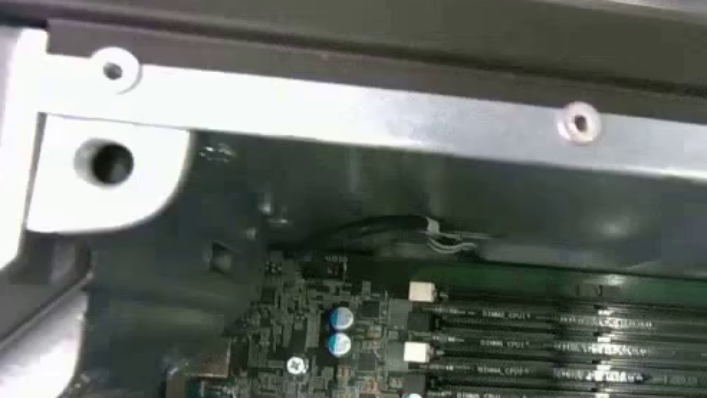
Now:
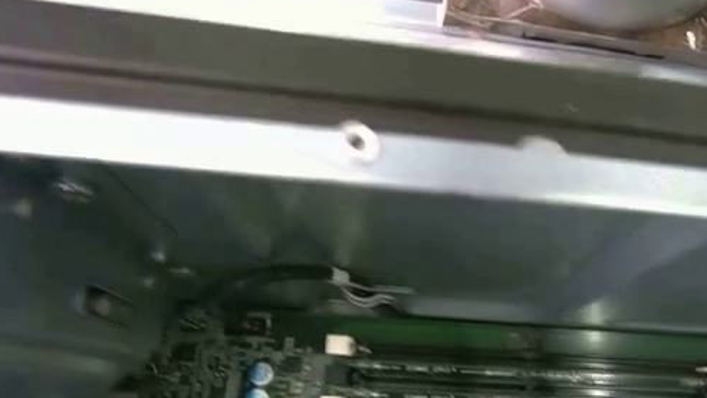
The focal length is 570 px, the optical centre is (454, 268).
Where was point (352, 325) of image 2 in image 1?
[429, 270]
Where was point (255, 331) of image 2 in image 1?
[334, 275]
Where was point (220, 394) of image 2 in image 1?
[301, 337]
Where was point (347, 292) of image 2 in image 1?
[431, 240]
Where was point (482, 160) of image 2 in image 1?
[705, 143]
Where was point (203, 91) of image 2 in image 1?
[419, 65]
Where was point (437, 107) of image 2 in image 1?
[661, 84]
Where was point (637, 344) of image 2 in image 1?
out of view
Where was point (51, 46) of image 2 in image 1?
[261, 15]
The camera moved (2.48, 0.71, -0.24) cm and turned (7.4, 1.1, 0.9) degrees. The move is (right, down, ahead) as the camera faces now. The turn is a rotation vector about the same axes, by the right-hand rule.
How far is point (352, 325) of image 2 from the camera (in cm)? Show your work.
In image 1: (429, 270)
Lens distortion: small
Without the rotation = (429, 270) rotated by (-7.4, -1.1, -0.9) degrees = (418, 345)
Parallax in x = 418 − 352 = 66 px
Pixels from centre = 418 − 454 = -36 px
Depth = (focal length × move right − pixels from centre × move ahead) ÷ parallax = (570 × 2.48 − (-36) × (-0.24)) ÷ 66 = (1413.6 − 8.64) ÷ 66 = 1404.96 ÷ 66 = 21.3 cm
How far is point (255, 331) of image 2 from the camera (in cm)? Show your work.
In image 1: (334, 275)
Lens distortion: small
Without the rotation = (334, 275) rotated by (-7.4, -1.1, -0.9) degrees = (322, 351)
Parallax in x = 322 − 255 = 67 px
Pixels from centre = 322 − 454 = -132 px
Depth = (focal length × move right − pixels from centre × move ahead) ÷ parallax = (570 × 2.48 − (-132) × (-0.24)) ÷ 67 = (1413.6 − 31.68) ÷ 67 = 1381.92 ÷ 67 = 20.6 cm
